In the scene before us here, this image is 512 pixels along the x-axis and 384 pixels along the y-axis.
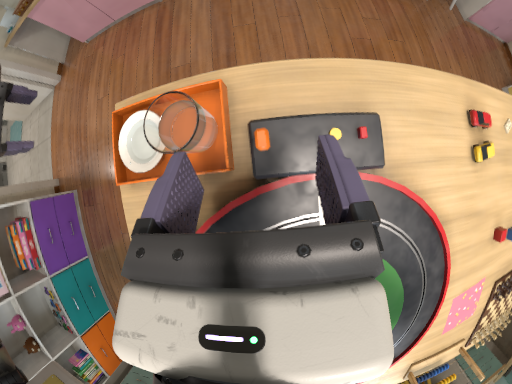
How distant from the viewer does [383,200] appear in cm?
28.9

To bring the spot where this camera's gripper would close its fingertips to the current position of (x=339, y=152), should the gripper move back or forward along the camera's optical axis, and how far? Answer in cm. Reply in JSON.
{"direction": "back", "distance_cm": 3.2}

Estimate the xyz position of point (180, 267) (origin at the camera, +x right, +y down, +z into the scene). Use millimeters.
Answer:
(-26, 26, 64)

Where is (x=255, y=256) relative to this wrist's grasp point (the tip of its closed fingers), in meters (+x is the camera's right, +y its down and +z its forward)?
(0.001, 0.038, -0.067)

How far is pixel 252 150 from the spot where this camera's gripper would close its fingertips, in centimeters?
15.7

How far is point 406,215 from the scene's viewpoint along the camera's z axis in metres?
0.286

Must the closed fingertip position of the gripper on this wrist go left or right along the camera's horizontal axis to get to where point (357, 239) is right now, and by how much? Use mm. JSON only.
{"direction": "right", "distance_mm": 34}

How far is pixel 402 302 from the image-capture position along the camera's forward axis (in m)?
0.307

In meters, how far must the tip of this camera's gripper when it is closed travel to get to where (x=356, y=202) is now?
0.072

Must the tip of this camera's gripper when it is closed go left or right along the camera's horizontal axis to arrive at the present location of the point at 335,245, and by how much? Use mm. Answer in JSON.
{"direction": "right", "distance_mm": 27}

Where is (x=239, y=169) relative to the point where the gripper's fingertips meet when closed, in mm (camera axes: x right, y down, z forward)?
(-24, -18, 188)

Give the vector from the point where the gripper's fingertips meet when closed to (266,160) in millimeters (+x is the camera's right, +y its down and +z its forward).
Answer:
(16, -26, 149)

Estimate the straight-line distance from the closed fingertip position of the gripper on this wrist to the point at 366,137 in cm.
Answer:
19.9

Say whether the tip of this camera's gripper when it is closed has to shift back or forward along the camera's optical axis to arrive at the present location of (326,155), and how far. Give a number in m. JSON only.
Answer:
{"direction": "back", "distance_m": 0.032}

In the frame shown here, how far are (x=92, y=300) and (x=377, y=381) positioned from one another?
1.919 meters

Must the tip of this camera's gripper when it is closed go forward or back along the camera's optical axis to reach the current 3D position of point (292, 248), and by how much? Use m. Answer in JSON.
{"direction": "back", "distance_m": 0.068}

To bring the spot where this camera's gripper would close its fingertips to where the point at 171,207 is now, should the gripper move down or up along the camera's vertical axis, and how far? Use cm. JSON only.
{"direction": "down", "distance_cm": 2.5}

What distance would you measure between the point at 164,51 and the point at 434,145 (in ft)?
4.637

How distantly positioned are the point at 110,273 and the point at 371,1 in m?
2.794

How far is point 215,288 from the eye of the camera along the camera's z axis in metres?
0.060
